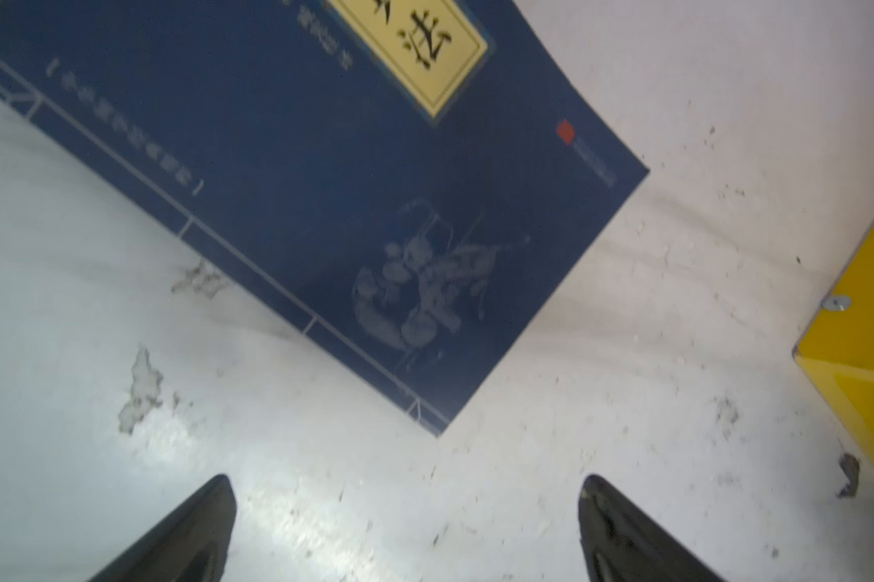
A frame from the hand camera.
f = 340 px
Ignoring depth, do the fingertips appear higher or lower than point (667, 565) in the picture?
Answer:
higher
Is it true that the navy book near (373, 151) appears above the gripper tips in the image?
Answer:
yes
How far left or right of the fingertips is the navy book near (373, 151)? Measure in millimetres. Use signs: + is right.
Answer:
-11
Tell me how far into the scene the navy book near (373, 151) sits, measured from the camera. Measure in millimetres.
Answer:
119
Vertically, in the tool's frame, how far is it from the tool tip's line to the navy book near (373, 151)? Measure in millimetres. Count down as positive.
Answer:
-78
